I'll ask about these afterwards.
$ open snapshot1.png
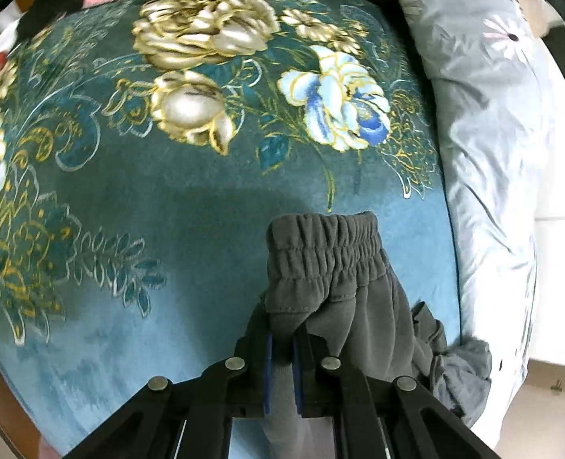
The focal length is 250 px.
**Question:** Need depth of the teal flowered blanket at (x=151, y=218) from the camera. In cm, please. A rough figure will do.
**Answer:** 21 centimeters

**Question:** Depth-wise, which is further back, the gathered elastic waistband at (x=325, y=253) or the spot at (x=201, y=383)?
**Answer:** the gathered elastic waistband at (x=325, y=253)

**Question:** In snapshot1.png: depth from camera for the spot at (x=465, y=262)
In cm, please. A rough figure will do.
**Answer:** 39 centimeters

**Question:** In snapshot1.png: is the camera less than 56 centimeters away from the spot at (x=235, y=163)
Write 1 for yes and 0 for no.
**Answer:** 1

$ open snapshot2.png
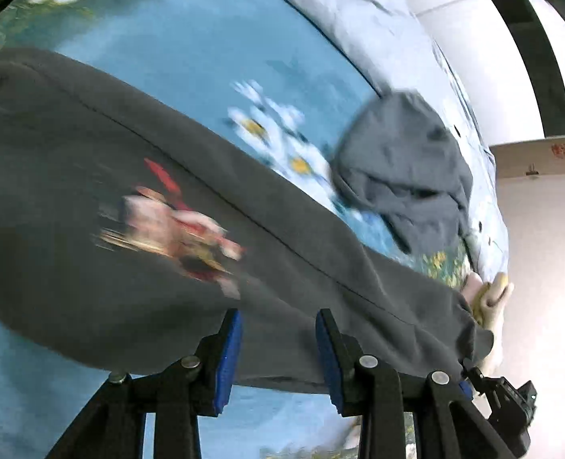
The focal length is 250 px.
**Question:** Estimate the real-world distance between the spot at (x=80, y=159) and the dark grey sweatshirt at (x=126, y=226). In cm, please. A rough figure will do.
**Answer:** 7 centimeters

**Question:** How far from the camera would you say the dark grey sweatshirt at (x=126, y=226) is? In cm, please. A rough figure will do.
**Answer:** 15 centimeters

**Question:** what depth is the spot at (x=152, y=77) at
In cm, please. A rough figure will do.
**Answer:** 17 centimeters

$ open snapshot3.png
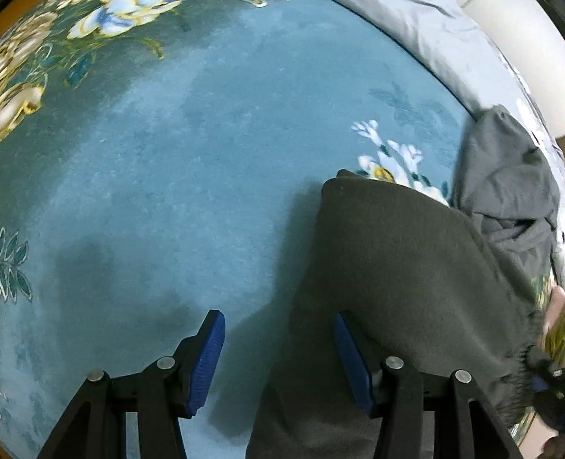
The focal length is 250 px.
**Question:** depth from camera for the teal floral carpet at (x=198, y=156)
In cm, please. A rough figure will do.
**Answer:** 16 centimeters

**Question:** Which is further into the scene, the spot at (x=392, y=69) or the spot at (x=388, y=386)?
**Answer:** the spot at (x=392, y=69)

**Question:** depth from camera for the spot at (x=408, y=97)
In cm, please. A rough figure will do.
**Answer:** 25 centimeters

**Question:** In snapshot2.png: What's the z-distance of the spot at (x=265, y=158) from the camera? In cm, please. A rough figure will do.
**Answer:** 23 centimeters

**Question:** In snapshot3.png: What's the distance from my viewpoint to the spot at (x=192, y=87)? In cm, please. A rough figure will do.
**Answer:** 17 centimeters

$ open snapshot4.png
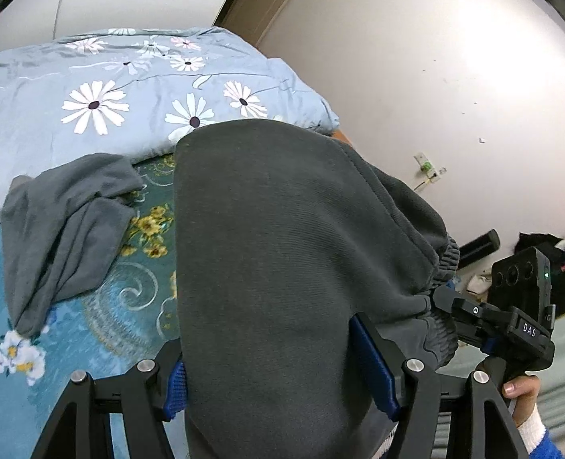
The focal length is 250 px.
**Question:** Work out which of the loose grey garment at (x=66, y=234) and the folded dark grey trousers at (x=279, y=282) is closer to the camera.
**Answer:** the folded dark grey trousers

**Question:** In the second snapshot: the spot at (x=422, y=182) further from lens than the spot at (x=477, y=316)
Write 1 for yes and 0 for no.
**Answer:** 0

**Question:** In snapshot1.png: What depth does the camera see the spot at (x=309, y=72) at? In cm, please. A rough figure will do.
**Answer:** 31 centimeters

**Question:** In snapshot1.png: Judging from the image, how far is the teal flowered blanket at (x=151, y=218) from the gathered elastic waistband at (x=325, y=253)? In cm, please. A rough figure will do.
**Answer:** 17 centimeters

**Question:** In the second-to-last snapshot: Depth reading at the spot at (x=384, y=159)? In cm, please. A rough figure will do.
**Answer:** 21 centimeters

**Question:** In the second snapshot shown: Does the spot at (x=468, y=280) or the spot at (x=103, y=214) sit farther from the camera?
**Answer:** the spot at (x=468, y=280)

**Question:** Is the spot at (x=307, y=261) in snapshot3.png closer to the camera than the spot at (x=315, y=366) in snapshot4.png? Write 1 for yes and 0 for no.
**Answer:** 0

